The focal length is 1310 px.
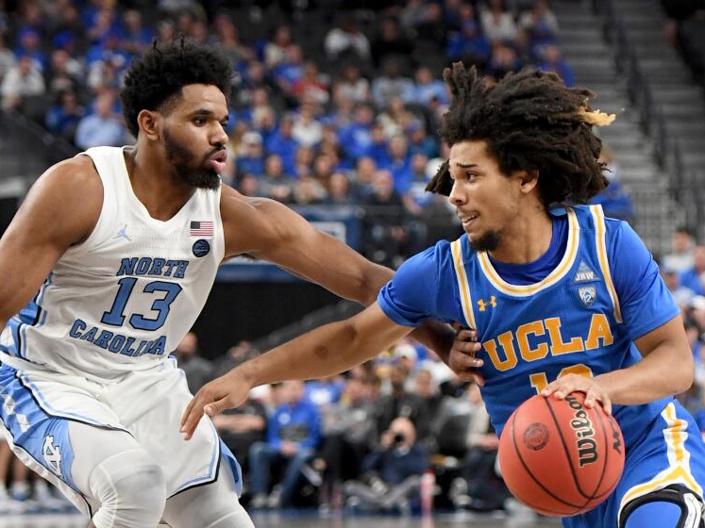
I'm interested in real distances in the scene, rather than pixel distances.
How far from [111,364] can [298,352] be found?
776 mm

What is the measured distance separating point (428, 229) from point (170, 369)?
9.75 metres

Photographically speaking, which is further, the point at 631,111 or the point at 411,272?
the point at 631,111

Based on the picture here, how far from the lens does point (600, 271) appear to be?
4.44 meters

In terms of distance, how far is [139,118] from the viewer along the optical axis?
517 centimetres

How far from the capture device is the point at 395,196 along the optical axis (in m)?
15.4

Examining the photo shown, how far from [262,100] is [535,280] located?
1289 cm

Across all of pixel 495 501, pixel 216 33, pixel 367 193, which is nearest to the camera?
pixel 495 501

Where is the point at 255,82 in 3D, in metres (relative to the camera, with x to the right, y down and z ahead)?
(-1.33, -2.48, 17.93)

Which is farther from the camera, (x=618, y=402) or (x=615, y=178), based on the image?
(x=615, y=178)

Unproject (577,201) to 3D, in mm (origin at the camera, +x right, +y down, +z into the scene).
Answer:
(813, -227, 4751)

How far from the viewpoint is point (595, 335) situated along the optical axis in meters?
4.45

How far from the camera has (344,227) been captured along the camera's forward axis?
14.8m

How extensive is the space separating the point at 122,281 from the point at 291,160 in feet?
37.9

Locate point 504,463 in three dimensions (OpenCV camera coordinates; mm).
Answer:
(489, 643, 4230)

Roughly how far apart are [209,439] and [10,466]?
881 cm

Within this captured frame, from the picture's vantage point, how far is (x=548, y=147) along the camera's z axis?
179 inches

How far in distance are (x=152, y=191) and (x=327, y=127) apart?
11737 mm

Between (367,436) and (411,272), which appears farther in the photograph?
(367,436)

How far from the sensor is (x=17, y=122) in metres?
16.1

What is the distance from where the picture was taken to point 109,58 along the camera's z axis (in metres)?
17.2

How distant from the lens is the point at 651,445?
4.43 metres

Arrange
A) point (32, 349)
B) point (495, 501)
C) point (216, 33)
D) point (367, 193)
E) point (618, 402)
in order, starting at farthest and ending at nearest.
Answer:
point (216, 33) → point (367, 193) → point (495, 501) → point (32, 349) → point (618, 402)
